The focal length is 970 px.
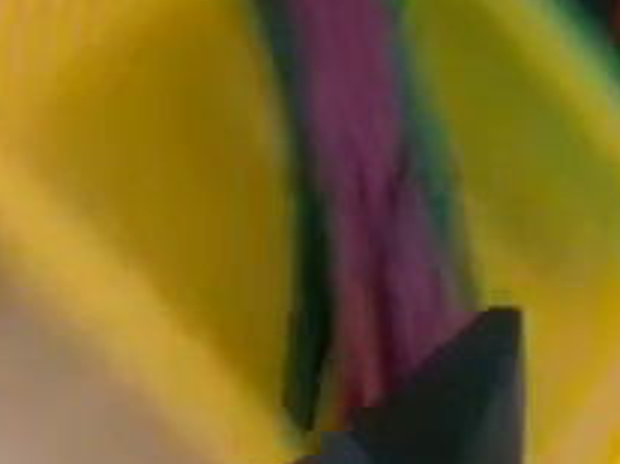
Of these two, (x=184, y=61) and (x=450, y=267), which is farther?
(x=184, y=61)

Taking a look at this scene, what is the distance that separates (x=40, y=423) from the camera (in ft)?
0.677

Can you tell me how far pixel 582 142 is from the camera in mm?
216

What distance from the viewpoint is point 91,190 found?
22.0cm

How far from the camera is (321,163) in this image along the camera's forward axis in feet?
0.564

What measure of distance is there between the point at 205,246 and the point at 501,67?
0.253ft

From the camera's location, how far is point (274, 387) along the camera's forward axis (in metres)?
0.225

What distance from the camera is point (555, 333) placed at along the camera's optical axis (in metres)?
0.238

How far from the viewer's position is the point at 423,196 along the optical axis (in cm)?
17.7

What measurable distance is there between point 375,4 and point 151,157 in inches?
3.16

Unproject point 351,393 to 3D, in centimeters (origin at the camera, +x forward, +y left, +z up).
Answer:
(18.4, -0.8, -3.0)

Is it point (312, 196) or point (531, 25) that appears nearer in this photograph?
point (312, 196)

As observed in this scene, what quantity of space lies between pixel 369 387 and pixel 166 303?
57 mm

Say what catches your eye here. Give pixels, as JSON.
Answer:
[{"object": "maroon USB cable", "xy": [336, 91]}]

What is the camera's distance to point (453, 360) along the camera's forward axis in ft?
0.295

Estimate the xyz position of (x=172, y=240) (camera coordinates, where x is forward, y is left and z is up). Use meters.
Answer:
(0.224, 0.028, -0.002)

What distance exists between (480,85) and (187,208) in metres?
0.072
